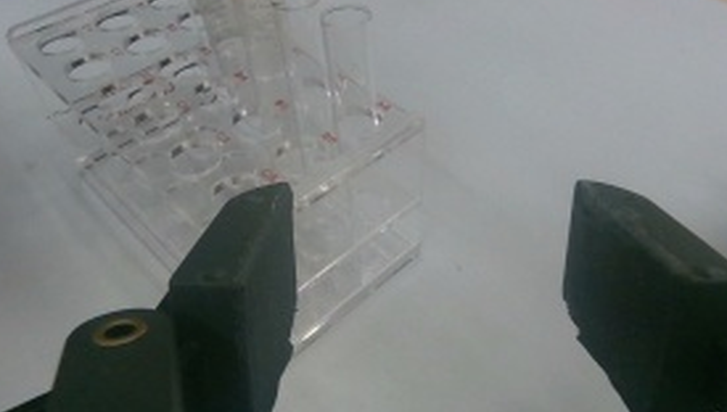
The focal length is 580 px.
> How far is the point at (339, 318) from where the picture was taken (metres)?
Around 0.223 m
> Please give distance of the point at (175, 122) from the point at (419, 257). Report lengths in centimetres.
Around 10.9 cm
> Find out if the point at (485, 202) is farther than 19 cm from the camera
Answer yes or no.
Yes
